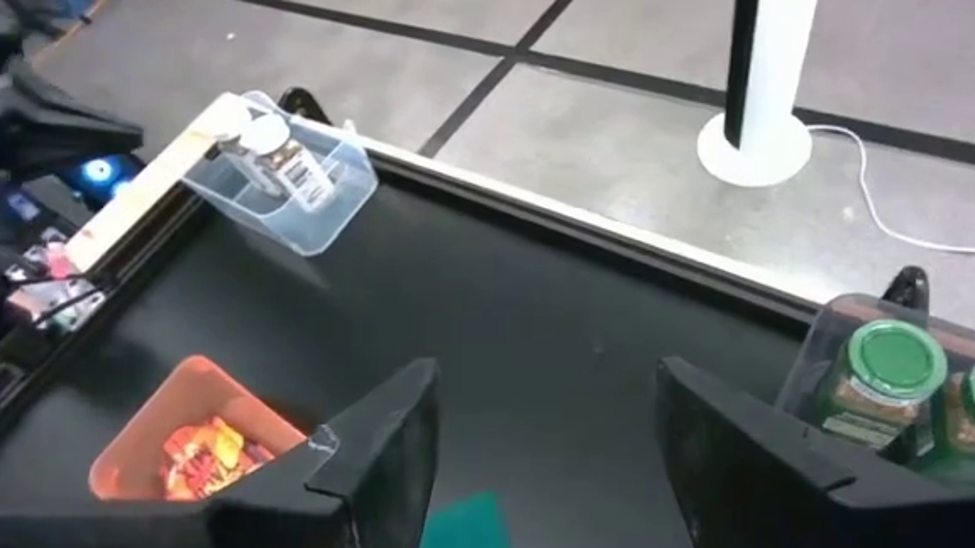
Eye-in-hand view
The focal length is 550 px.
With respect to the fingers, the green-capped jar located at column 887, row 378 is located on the right.
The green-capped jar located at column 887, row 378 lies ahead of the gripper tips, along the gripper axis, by 15.3 cm.
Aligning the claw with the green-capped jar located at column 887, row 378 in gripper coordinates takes 18.6 cm to the right and 8.5 cm down.
